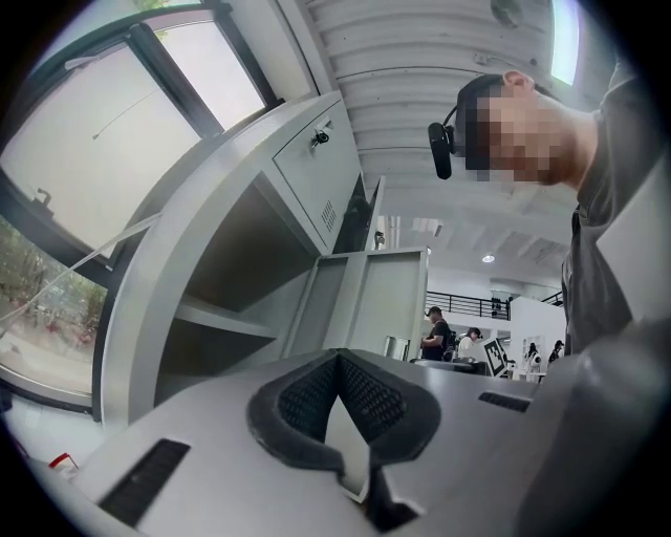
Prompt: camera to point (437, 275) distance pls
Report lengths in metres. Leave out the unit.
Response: 5.984

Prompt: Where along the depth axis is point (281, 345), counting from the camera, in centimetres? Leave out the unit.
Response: 35.4

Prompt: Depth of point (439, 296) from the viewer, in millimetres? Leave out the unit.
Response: 6007

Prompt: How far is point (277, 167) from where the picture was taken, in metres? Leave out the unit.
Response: 0.219

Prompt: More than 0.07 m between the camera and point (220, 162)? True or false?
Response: true

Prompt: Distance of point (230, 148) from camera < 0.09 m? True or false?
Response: false

